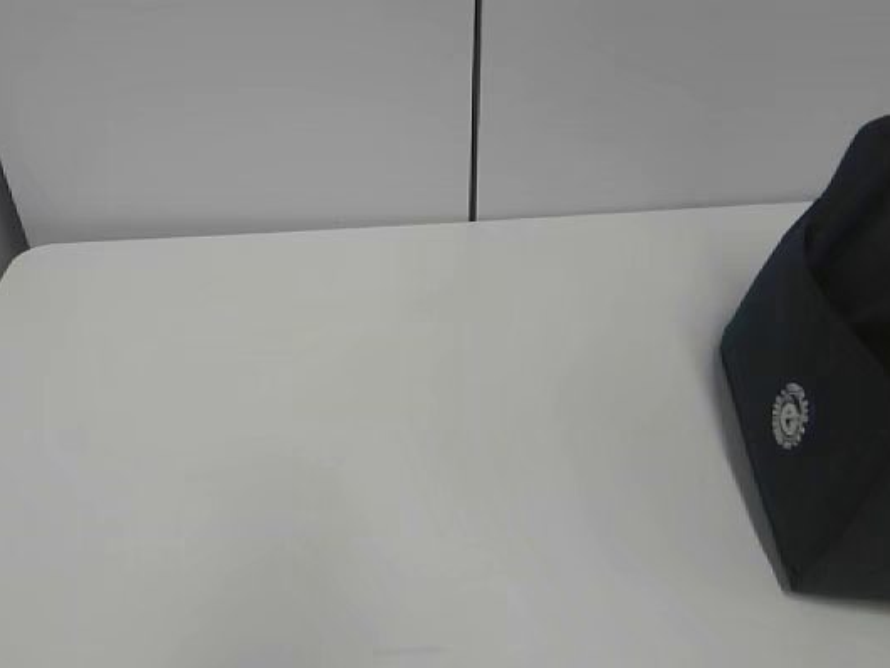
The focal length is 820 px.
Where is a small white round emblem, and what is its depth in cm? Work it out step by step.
Position in the image: (790, 407)
Endpoints: (791, 383), (791, 448)
Apparent size = 448 - 383 = 65 px
Real size ≈ 3.4 cm
Distance from the camera = focal length × real size / apparent size = 820 × 3.4 / 65 = 42.9 cm
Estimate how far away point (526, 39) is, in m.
0.62
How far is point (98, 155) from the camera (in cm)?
66.2
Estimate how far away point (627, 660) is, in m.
0.39
